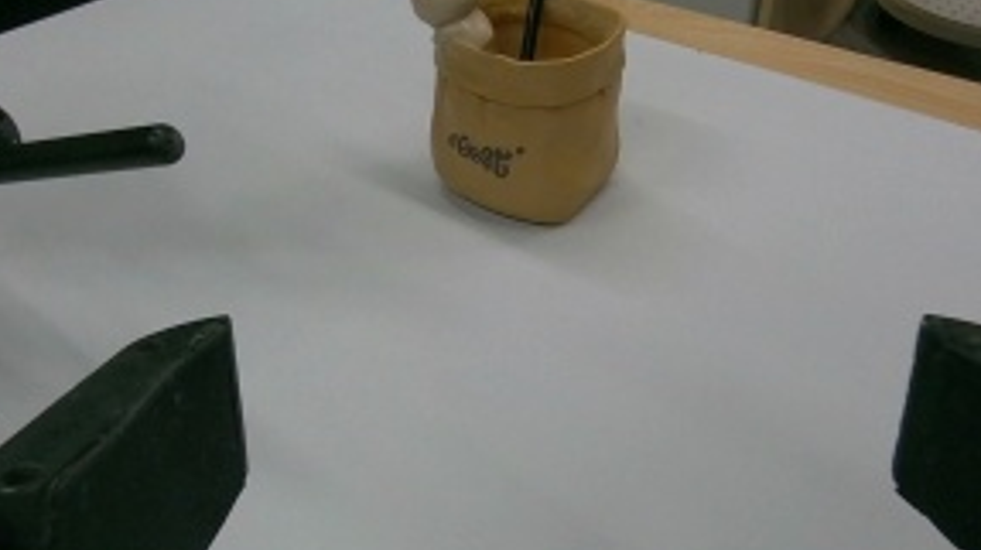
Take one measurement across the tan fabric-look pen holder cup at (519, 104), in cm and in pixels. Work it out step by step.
Physical size ≈ 7.5 cm
Edge pixels: (437, 99), (617, 112)
Size in pixels = √((617 − 437)² + (112 − 99)²) = 180 px
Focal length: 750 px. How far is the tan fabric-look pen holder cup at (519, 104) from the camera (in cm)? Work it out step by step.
Depth = focal length × physical size ÷ size in pixels = 750 × 7.5 ÷ 180 = 31.2 cm
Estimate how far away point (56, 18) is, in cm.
52.3
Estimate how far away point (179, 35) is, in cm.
49.2
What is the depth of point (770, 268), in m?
0.300
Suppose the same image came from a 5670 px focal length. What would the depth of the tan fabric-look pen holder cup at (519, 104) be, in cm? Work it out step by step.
Depth = focal length × physical size ÷ size in pixels = 5670 × 7.5 ÷ 180 = 236.2 cm
